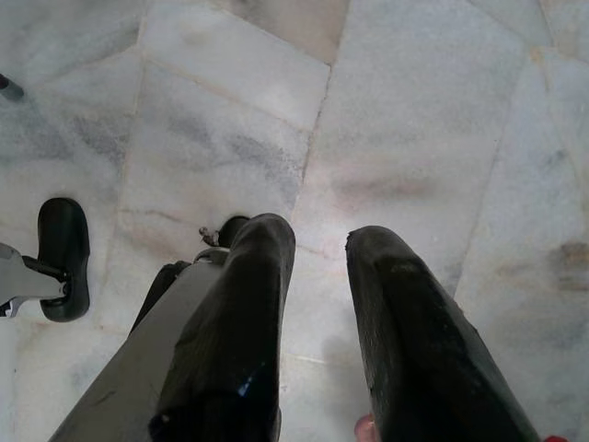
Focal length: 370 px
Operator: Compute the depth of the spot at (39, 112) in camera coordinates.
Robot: 23.2 inches
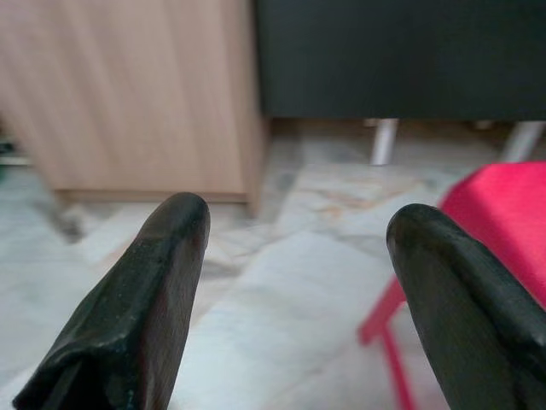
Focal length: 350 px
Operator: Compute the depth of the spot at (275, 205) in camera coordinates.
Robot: 39.2 inches
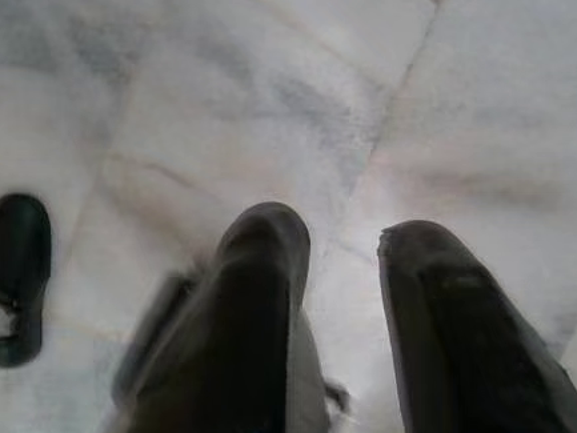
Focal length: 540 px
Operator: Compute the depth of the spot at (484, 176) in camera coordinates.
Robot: 25.1 inches
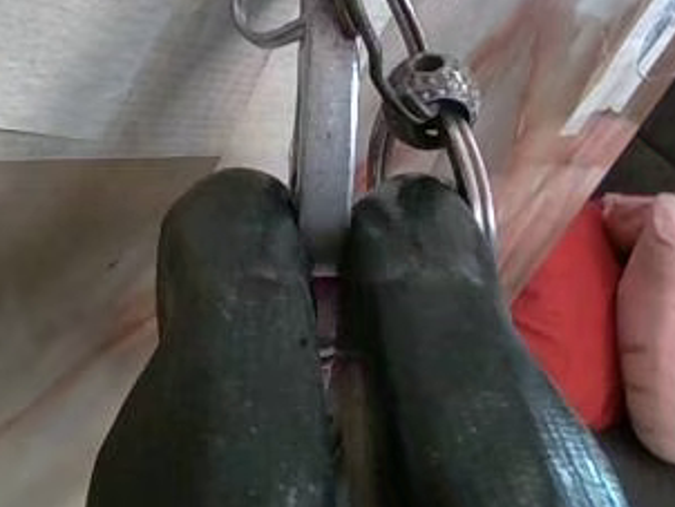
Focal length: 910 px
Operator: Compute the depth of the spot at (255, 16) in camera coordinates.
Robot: 4.4 inches
